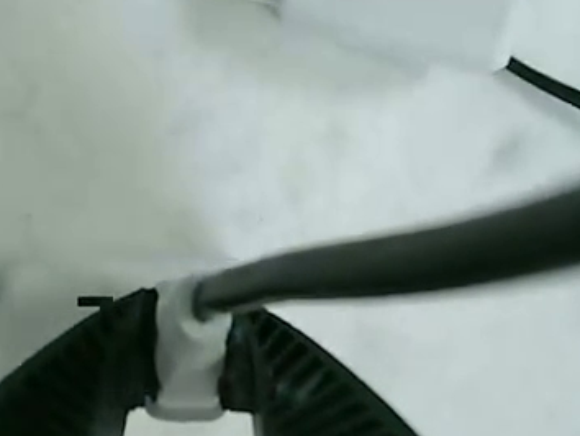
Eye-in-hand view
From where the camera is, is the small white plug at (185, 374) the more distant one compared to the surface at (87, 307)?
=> no
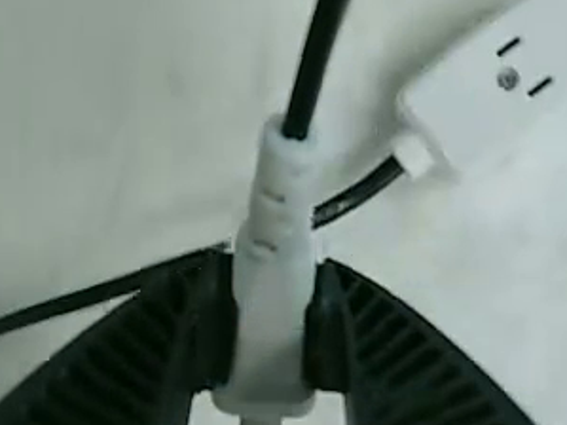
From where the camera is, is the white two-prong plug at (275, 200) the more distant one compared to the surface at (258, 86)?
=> no
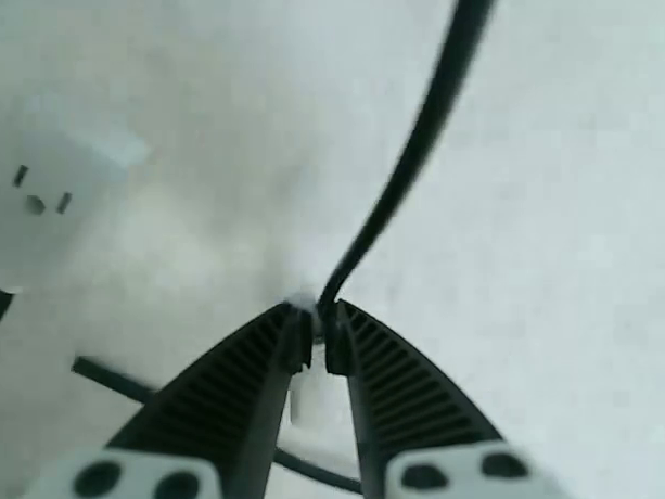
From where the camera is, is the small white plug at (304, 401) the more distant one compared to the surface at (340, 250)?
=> yes
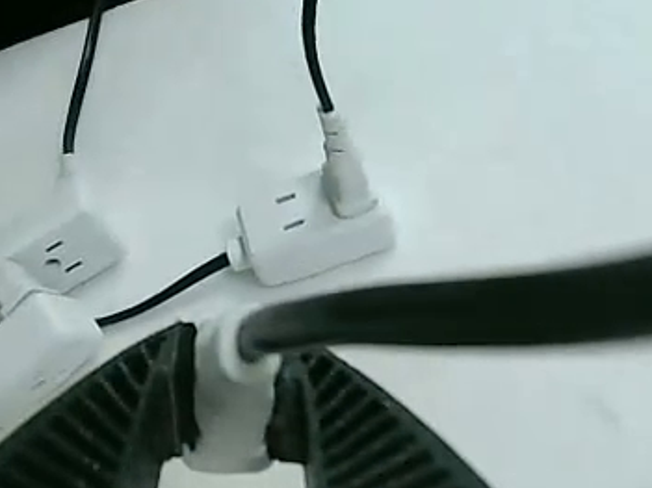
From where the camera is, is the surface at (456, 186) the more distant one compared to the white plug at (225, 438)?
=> yes
